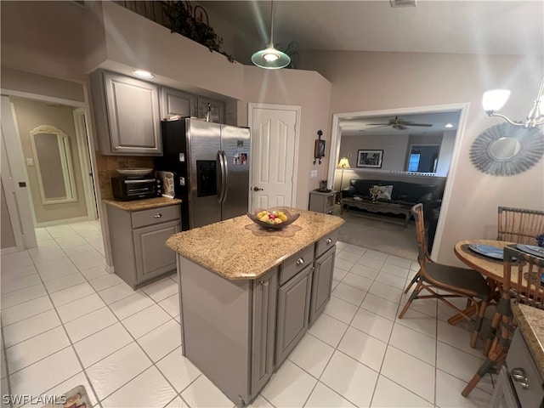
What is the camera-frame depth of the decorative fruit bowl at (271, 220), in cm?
162.4
